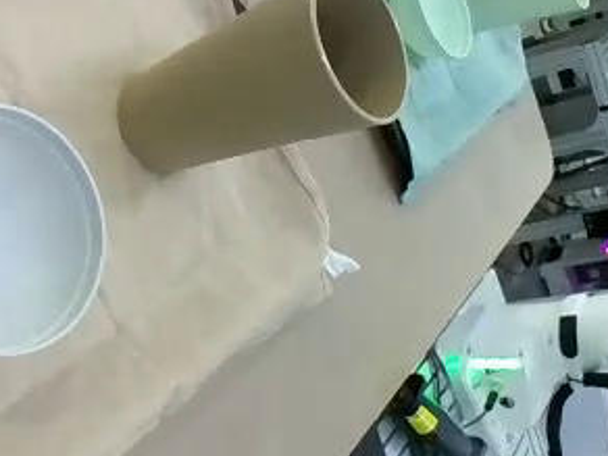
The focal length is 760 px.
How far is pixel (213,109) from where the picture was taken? 41.3 centimetres
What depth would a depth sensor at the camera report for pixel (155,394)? 45.0 centimetres
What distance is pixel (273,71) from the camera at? 37.8 centimetres
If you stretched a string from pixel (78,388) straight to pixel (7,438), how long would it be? 5.7 centimetres
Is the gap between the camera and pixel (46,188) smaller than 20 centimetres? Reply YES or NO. NO
